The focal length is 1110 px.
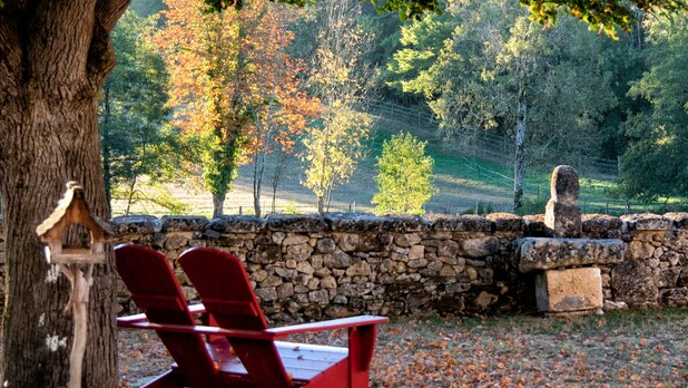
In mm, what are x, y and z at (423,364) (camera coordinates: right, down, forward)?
(640, 1362, 8879)

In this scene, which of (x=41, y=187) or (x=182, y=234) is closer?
(x=41, y=187)

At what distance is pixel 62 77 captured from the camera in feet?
18.7

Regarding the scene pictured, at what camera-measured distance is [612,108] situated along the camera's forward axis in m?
47.0

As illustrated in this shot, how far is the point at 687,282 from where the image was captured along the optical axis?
40.0ft

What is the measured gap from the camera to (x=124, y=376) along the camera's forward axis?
8.51m

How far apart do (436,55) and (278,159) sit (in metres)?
10.1

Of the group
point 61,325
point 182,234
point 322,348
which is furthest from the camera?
point 182,234

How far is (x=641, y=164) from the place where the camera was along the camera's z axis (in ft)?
132

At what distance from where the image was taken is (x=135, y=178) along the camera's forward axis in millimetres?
33026

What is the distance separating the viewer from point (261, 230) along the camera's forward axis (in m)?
11.3

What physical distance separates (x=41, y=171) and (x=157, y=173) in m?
26.7

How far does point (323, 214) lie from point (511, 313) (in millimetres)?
2248

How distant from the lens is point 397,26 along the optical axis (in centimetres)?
5789

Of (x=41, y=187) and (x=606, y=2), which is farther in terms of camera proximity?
(x=606, y=2)

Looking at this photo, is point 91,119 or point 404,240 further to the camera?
point 404,240

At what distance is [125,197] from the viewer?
3300 cm

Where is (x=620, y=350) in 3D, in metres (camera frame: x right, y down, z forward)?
(2.42, 1.37, 9.54)

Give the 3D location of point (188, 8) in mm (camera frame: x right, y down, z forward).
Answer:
(-4241, -5106, 31106)

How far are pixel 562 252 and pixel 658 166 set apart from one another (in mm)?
30047

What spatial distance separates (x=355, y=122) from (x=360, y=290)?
23676 mm

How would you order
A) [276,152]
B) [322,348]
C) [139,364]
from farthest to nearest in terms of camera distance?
1. [276,152]
2. [139,364]
3. [322,348]

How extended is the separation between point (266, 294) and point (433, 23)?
34.7 meters
